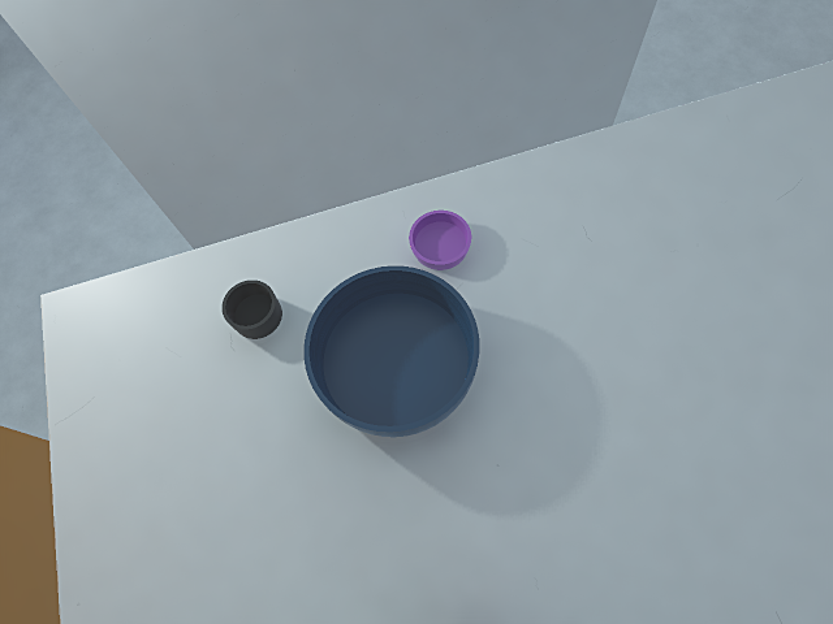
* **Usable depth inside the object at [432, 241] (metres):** 0.012
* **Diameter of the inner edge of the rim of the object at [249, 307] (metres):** 0.039
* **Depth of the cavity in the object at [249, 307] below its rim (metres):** 0.021
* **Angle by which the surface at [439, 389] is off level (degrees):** 0
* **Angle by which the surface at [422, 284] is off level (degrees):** 86
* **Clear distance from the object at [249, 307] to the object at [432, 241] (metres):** 0.122
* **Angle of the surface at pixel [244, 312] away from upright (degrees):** 89
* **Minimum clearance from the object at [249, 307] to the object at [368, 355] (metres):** 0.039
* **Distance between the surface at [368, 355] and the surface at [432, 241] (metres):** 0.119
